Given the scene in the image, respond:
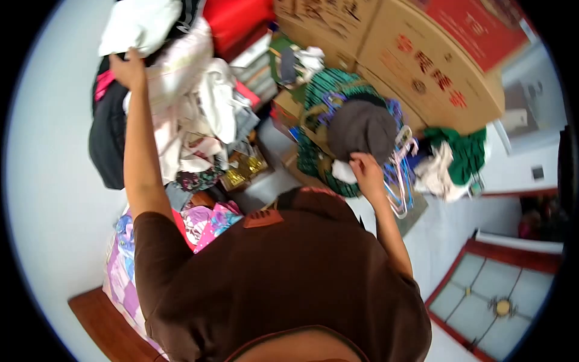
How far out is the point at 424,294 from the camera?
1572 millimetres

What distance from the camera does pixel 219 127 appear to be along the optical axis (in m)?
0.65

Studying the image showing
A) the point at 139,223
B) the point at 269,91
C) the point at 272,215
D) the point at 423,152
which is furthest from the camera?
the point at 269,91

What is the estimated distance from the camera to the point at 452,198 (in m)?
0.52

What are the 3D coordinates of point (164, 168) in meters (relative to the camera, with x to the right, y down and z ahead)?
(-0.444, -0.009, 0.547)

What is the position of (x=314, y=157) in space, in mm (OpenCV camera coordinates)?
(83, -47, 633)

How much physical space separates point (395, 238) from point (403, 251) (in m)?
0.05

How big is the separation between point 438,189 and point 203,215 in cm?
114.3

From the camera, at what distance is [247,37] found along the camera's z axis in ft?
2.00

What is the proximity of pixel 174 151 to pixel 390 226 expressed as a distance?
0.67 meters

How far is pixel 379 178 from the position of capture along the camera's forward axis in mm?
404

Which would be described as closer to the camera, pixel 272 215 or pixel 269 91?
pixel 272 215

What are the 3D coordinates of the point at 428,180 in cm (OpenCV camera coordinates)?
(52.3, 3.4, 55.5)

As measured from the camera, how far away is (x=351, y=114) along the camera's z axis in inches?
20.94

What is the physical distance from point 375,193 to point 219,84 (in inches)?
24.08

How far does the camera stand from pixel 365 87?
1.828 feet

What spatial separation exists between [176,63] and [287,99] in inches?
27.16

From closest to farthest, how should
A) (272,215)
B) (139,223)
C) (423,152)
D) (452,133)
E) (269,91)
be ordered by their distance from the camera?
1. (139,223)
2. (272,215)
3. (452,133)
4. (423,152)
5. (269,91)

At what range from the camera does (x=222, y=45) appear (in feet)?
1.79

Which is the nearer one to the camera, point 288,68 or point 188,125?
point 188,125

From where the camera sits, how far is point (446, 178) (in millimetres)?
490

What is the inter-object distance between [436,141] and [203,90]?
32.58 inches
